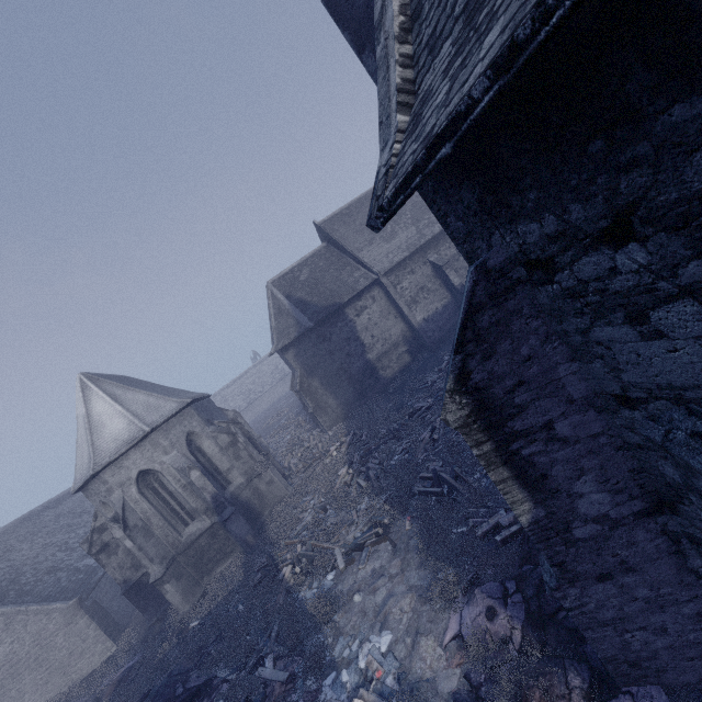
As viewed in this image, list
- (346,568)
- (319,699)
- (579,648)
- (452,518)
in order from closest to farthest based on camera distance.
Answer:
(579,648) < (319,699) < (452,518) < (346,568)

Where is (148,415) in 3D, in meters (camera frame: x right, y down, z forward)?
(-10.01, 3.17, 17.36)

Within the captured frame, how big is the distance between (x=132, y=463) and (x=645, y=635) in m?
18.2

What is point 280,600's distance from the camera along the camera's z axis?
11.6m

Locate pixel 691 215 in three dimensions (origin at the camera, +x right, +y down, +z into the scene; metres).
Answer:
(2.00, -0.80, 2.06)

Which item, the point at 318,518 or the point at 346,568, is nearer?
the point at 346,568

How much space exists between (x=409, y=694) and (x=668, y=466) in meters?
6.45

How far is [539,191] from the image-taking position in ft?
8.79

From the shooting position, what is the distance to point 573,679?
4988mm

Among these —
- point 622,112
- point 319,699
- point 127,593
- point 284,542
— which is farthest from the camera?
point 127,593

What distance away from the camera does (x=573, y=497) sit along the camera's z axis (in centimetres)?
398

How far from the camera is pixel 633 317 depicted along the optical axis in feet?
8.93

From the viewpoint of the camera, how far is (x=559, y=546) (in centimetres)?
420

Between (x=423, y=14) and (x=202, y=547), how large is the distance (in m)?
19.8

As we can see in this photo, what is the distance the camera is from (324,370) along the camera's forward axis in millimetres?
25234

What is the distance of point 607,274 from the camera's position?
8.77 feet

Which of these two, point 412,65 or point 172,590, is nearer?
point 412,65

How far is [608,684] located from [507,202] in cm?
650

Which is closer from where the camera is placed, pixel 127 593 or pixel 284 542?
pixel 284 542

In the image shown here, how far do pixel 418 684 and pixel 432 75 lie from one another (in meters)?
9.54

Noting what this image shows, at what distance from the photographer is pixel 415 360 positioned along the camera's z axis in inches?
1059

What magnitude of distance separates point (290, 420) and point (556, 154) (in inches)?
1626

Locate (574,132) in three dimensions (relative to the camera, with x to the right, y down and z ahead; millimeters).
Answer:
(1437, -1409, 2260)
